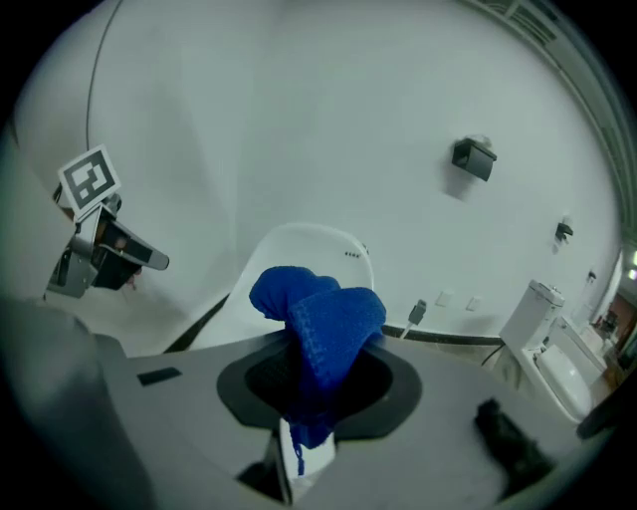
Compute the depth of the spot at (204,236) in camera coordinates. Report lengths in cm. Reply in plain English.
I'd say 63.7 cm.
Next, the distance between the spot at (313,195) and the spot at (416,248). Report lengths in cm. Reply in plain English.
roughly 55.0 cm
For the spot at (416,248) and the spot at (382,137), whose distance to the camera is larger? Reply in plain English.
I think the spot at (416,248).
Range to the spot at (400,184)? Report lengths in cm. Reply in plain English.
About 56.9 cm from the camera.
How much is the distance from the spot at (204,236) to the spot at (382,137)? Report lengths in cm. Reply in plain English.
About 93.9 cm apart.
Say the depth of the spot at (313,195). Report lengths in cm. Reply in plain English.
Approximately 67.2 cm.
How far is the spot at (192,201) from where the picture was taken? Report lengths in cm. Reply in plain English.
It's about 53.0 cm away.
I'd like the distance from the camera to the spot at (418,232). Report lengths in cm. Reply in plain English.
The camera is 61.6 cm from the spot at (418,232).
